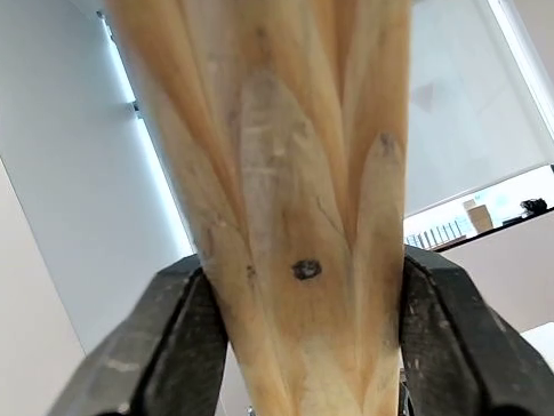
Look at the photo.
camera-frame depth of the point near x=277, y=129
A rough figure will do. 6cm
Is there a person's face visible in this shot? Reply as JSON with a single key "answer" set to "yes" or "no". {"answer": "no"}
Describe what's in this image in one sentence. A pale, knotty piece of wood fills the middle of the view between two dark gripper fingers, with a mostly white room tilted behind it.
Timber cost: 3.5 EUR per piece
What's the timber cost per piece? The timber costs 3.5 EUR per piece.
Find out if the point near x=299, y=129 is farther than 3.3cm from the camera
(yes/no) yes
